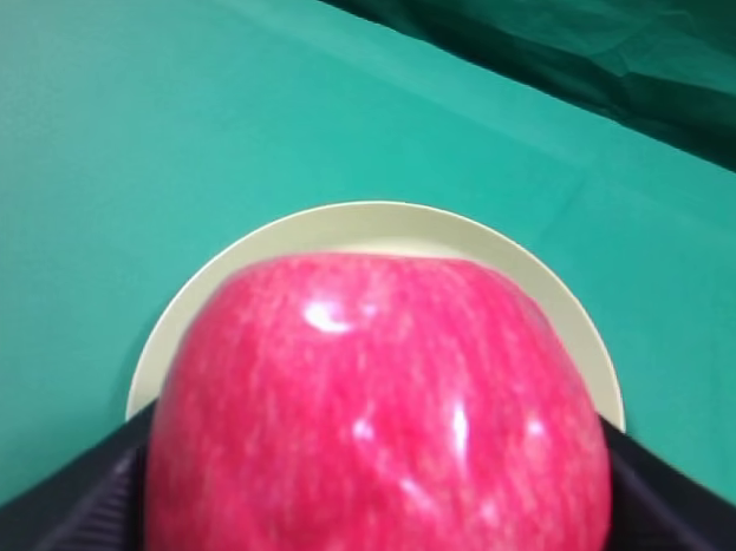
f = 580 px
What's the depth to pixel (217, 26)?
15.6 inches
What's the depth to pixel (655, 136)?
13.9 inches
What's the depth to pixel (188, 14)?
16.0 inches
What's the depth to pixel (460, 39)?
15.5 inches
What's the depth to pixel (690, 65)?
12.5 inches
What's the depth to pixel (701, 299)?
10.4 inches
